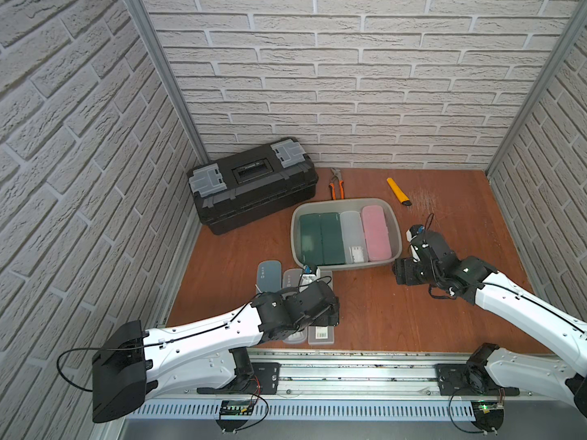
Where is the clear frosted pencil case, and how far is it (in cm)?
(353, 244), 99.9 cm
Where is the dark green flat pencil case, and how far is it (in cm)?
(332, 245), 97.9 cm
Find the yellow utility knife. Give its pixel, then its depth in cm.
(401, 197), 114.2 cm
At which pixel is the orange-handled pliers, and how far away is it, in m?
(336, 178), 1.199 m
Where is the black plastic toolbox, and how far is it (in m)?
(232, 194), 0.930 m
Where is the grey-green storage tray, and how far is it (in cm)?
(325, 233), 101.0 cm
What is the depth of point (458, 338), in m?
0.827
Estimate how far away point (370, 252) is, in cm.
95.1
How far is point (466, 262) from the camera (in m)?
0.591
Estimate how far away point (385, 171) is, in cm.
124.1
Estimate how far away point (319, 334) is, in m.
0.803
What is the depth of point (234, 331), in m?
0.507
